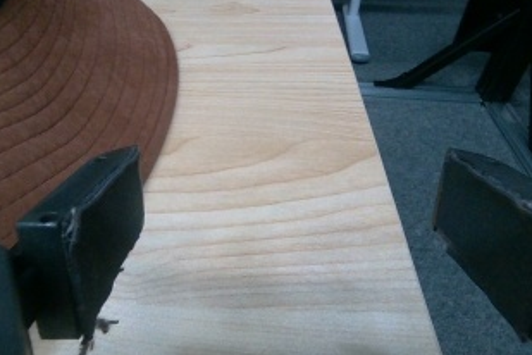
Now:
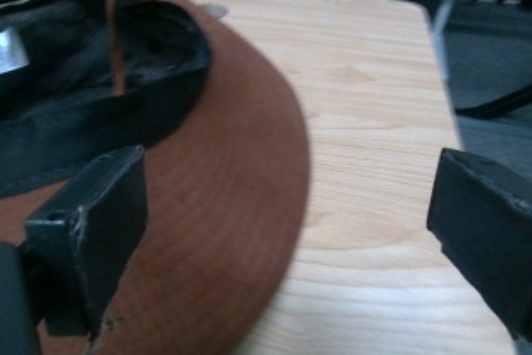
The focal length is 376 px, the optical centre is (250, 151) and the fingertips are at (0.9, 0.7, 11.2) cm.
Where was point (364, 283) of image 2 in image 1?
[231, 205]
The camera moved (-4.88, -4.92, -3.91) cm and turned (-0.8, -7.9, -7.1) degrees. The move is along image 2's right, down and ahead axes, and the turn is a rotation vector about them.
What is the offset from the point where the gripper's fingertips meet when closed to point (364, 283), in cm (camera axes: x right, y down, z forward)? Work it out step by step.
Same point in image 1: (231, 205)
Lens distortion: small
Corrected for the turn = (231, 205) rotated by (0.8, 7.9, 7.1) degrees = (277, 200)
Disparity in x = 277 − 364 = -87 px
Pixels from centre = 277 − 250 = 27 px
Depth = (focal length × move right − pixels from centre × move ahead) / disparity = (376 × (-4.88) − 27 × (-3.91)) / (-87) = (-1834.88 − (-105.57)) / (-87) = -1729.31 / (-87) = 19.9 cm
Right of the camera = (x − centre x) × depth / focal length = (364 − 250) × 19.9 / 376 = 6.0 cm
Down from the camera = (y − centre y) × depth / focal length = (283 − 151) × 19.9 / 376 = 7.0 cm
From the fingertips = (right, down, depth) − fingertips = (6.0, 7.0, 19.9) − (0.9, 0.7, 11.2) = (5.1, 6.3, 8.7) cm
Between the fingers? no
